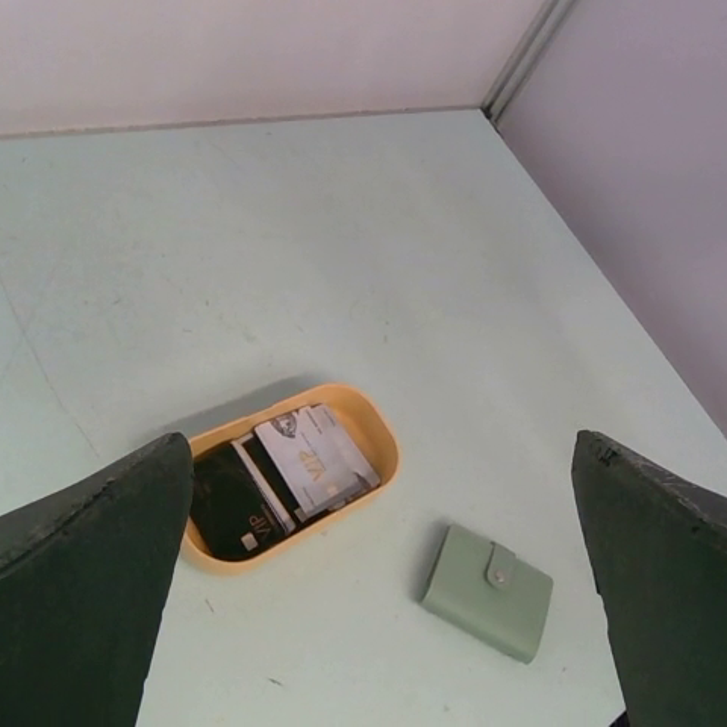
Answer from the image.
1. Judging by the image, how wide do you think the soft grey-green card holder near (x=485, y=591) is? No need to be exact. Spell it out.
seventy-five millimetres
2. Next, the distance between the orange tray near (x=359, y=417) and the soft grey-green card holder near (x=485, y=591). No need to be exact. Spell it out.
one hundred seventy-nine millimetres
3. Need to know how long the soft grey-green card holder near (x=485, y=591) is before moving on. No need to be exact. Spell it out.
one hundred seven millimetres
